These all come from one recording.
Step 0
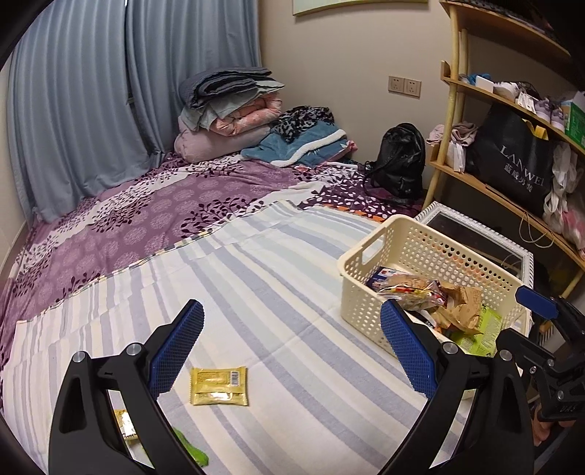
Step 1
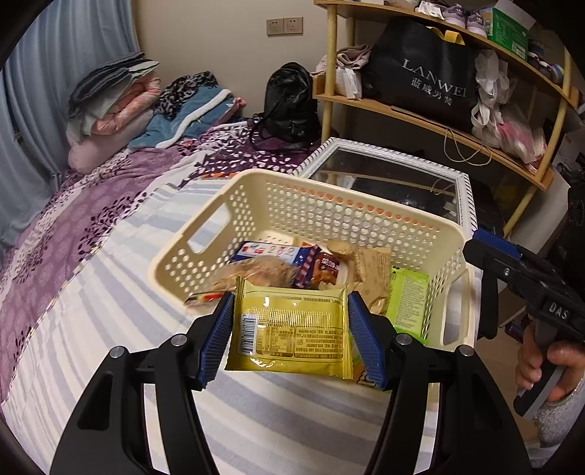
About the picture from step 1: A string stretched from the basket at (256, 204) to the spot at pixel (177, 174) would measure 52.4 cm.
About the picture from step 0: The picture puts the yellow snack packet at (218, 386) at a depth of 23.1 cm.
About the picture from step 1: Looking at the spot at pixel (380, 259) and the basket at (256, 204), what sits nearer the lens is the spot at pixel (380, 259).
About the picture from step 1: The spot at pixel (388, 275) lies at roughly 21.3 cm from the camera.
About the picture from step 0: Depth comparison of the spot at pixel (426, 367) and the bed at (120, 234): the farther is the bed at (120, 234).
